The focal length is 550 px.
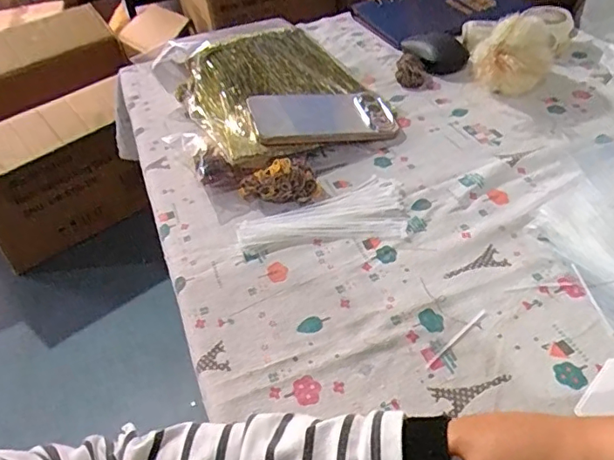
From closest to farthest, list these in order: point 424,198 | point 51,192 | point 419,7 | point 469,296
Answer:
point 469,296, point 424,198, point 419,7, point 51,192

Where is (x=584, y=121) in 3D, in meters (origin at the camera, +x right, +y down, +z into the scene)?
(0.291, -0.114, 0.578)

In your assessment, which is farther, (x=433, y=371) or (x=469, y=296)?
(x=469, y=296)

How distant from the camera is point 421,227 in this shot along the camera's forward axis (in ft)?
1.564

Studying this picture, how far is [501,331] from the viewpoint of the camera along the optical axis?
1.267 feet

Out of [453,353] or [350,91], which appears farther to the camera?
[350,91]

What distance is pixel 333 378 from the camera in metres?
0.370

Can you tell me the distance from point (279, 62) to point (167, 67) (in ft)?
0.487

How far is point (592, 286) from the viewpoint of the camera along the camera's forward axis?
0.405 meters

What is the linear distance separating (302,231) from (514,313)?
18.7cm

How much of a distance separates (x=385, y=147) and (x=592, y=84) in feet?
0.864

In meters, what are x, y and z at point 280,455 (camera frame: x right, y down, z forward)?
(-0.012, 0.101, 0.249)

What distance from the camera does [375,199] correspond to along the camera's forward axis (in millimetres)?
506

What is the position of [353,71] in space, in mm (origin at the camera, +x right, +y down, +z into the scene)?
(60, -203, 709)

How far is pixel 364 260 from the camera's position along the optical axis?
0.454 m

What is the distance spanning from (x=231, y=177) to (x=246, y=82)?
0.407ft

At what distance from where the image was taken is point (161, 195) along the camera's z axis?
56.2 cm

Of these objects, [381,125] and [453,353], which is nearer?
[453,353]

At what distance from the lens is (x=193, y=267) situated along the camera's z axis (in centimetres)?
47.5

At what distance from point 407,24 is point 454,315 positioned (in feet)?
1.908

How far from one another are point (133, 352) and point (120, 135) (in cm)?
92.9

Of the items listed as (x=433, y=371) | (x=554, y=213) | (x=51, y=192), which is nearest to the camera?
(x=433, y=371)

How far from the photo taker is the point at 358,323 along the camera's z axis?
1.331 ft
